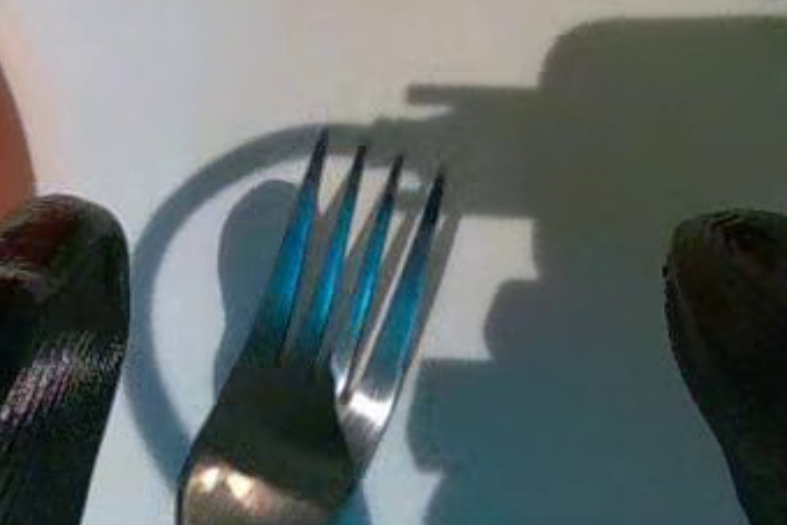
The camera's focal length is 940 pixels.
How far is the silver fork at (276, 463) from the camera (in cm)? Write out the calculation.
Real size ≈ 2.5 cm
Edges: (199, 431), (351, 494)
Apparent size = √((351 - 199)² + (494 - 431)²) = 165 px
Depth = focal length · real size / apparent size = 940 · 2.5 / 165 = 14.2 cm
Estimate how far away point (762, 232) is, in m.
0.09
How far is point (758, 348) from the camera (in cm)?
8.2
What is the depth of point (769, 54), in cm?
16.5
